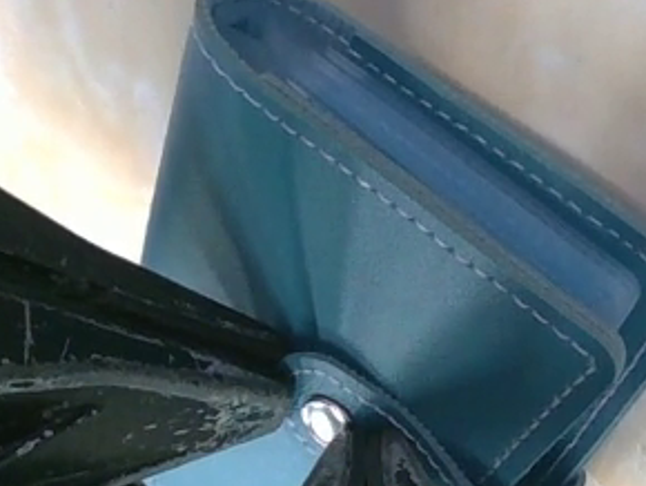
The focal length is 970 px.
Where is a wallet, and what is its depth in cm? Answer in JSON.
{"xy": [484, 304], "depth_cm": 12.4}
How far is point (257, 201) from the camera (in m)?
0.138
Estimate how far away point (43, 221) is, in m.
0.118
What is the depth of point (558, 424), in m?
0.127
